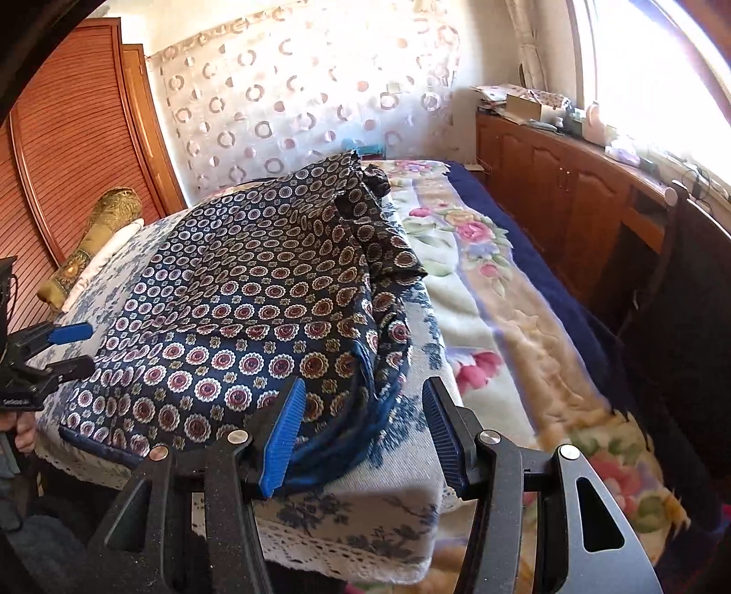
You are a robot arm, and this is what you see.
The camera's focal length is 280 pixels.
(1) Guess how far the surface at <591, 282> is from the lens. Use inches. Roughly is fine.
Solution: That's 33 in.
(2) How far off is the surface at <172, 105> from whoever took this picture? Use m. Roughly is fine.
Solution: 1.37 m, roughly.
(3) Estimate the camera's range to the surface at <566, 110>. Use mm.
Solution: Approximately 906 mm.
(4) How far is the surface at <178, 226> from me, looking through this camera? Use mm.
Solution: I'd estimate 286 mm.
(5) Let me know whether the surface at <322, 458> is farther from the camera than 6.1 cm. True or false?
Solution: True.
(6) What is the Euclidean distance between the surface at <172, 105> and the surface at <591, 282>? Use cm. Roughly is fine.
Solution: I'd say 287 cm.
